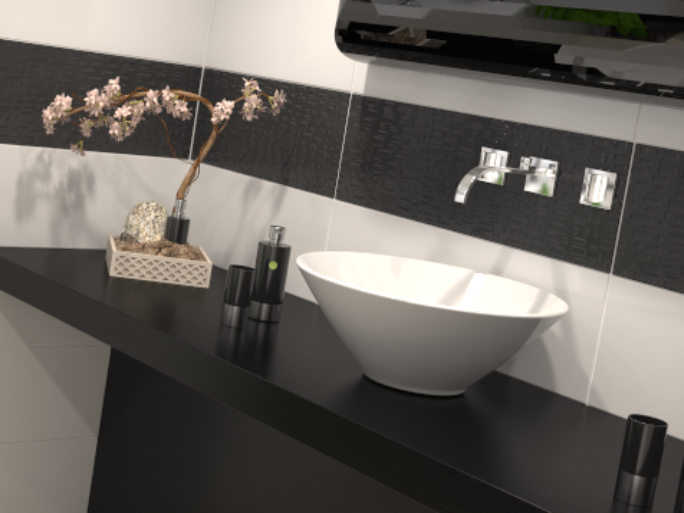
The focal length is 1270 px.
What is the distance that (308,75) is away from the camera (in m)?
3.40

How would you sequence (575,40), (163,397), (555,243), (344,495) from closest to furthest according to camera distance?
(575,40)
(555,243)
(344,495)
(163,397)

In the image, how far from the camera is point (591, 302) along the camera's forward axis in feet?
9.00

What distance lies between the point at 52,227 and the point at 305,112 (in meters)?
0.78

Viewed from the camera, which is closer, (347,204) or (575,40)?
(575,40)

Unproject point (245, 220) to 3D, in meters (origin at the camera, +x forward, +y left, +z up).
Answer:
(3.58, 0.27, 0.10)

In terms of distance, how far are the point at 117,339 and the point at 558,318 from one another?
3.23ft

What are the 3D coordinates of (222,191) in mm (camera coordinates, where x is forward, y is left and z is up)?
(3655, 346, 186)

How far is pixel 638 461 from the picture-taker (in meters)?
2.10

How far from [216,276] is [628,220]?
49.3 inches

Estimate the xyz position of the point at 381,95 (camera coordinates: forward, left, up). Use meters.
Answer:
(3.20, -0.10, 0.40)

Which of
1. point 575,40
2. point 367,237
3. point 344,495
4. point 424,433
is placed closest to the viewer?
point 424,433

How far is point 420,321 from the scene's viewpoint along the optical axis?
240cm

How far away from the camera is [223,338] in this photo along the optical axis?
277cm

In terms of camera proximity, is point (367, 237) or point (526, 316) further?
point (367, 237)

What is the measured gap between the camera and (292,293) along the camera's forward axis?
3426 millimetres

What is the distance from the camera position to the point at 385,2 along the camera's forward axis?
112 inches

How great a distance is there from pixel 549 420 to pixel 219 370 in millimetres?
660

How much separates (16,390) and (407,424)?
1572mm

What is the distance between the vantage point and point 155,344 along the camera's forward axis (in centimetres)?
275

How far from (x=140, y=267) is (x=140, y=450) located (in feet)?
2.02

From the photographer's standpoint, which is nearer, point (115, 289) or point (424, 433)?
point (424, 433)

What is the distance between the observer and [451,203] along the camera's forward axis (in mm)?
3023
